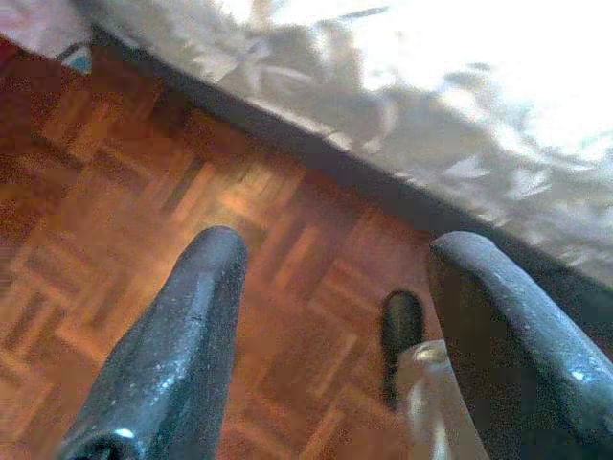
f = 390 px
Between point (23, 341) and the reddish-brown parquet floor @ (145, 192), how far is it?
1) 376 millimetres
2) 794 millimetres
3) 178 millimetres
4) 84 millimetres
1
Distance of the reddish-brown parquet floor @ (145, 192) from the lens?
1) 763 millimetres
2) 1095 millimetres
1
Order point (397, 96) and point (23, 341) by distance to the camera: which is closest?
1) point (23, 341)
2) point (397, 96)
2
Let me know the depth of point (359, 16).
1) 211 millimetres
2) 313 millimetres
2
